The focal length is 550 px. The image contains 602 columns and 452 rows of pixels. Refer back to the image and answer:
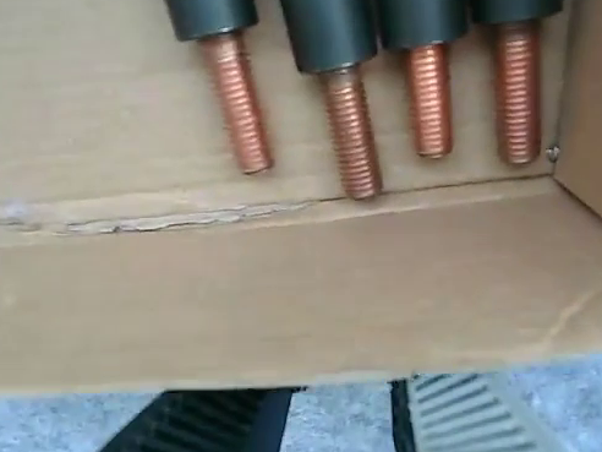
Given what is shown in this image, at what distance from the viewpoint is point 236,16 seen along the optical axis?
0.112 meters

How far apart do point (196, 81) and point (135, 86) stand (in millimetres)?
14

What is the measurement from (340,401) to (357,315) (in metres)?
0.074

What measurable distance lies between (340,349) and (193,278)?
4.2 centimetres

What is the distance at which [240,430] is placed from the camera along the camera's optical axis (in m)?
0.091

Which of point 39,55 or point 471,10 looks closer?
point 471,10

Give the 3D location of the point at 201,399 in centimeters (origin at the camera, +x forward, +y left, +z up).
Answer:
(9.7, 1.7, -3.0)

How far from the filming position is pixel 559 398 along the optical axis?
15.6 centimetres

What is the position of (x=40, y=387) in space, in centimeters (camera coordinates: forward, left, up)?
(9.4, 4.3, -2.7)

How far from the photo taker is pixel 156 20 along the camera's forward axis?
0.410 feet

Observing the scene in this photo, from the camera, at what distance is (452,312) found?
9.5 cm

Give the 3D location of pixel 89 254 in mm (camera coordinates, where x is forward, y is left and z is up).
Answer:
(138, 51, -7)

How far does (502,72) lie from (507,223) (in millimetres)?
32

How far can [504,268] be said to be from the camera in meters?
0.104

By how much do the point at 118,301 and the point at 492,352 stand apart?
2.93 inches

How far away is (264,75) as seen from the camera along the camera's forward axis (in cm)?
12.8

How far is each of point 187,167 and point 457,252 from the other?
6.8 cm

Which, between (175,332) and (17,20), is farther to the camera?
(17,20)

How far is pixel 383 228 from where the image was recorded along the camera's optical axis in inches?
5.03

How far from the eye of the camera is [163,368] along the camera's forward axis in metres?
0.094
